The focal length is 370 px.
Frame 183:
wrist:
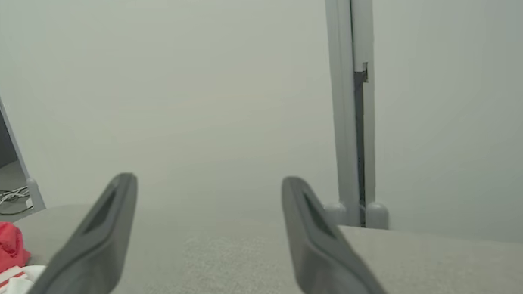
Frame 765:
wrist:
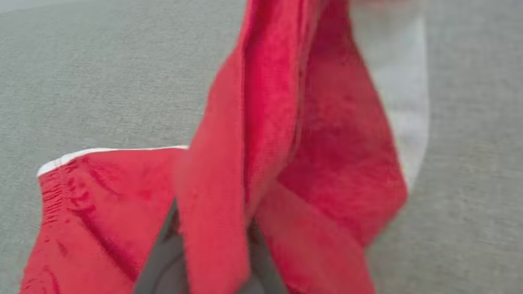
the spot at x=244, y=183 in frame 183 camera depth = 81 centimetres.
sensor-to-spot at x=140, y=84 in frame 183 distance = 82 centimetres.
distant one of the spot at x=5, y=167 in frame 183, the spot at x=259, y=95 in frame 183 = The spot at x=5, y=167 in frame 183.
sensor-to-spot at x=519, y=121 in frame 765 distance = 19 centimetres.
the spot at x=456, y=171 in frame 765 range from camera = 18 centimetres.
